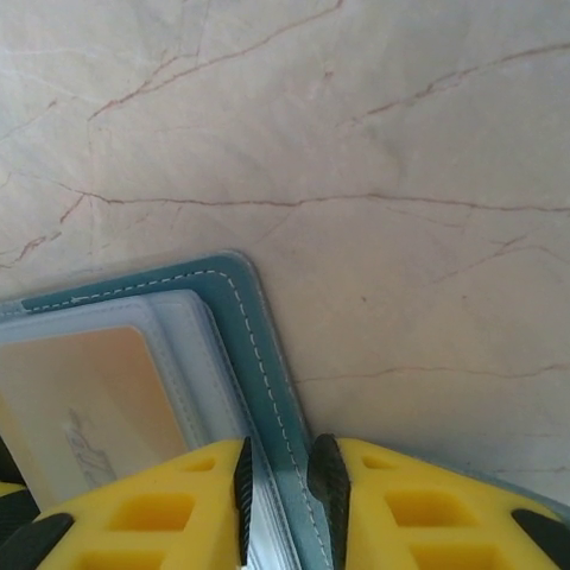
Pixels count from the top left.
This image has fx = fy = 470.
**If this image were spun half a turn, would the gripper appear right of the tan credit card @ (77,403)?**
no

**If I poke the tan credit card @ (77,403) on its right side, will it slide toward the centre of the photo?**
no

